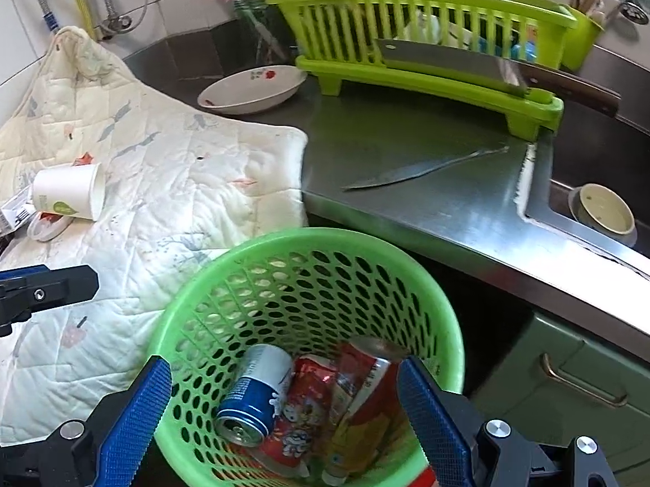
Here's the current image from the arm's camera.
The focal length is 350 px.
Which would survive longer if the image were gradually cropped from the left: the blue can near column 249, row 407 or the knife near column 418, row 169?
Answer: the knife
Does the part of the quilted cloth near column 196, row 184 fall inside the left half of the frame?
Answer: yes
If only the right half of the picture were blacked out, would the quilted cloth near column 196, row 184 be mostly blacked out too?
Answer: no
